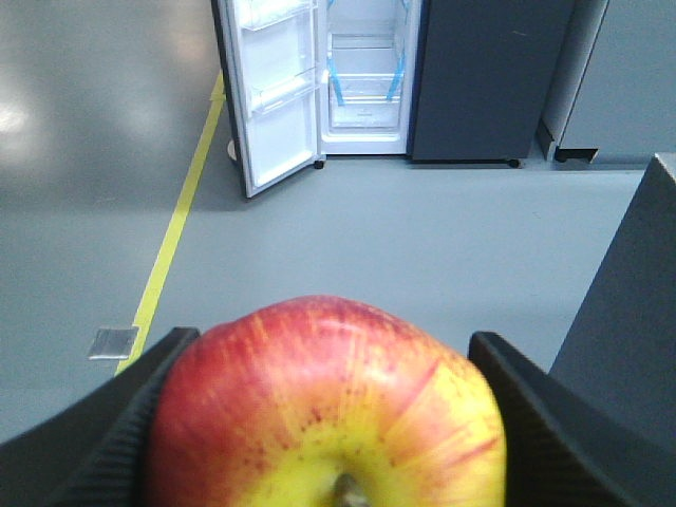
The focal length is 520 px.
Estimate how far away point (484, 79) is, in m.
1.881
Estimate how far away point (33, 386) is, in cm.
140.4
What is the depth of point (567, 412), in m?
0.083
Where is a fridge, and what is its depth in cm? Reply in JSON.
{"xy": [318, 71], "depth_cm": 184.9}
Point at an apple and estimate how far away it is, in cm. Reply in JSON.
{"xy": [315, 400], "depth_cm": 8.5}
